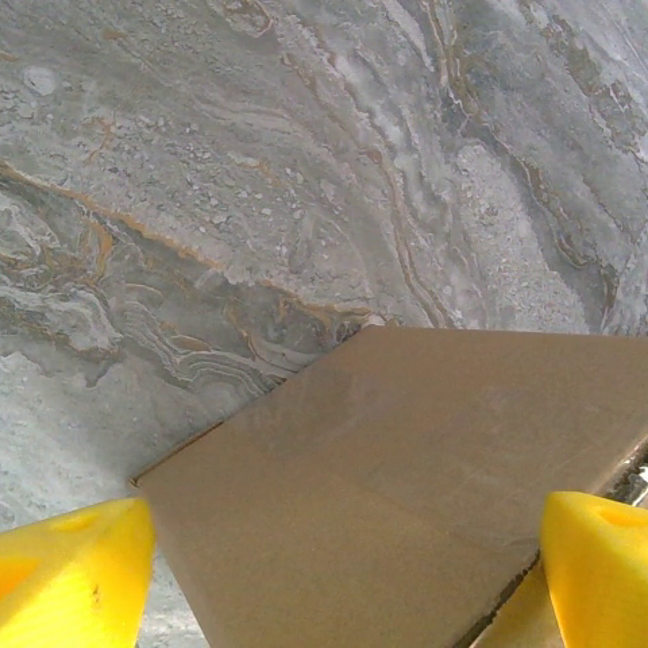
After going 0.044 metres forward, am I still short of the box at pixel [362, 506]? No.
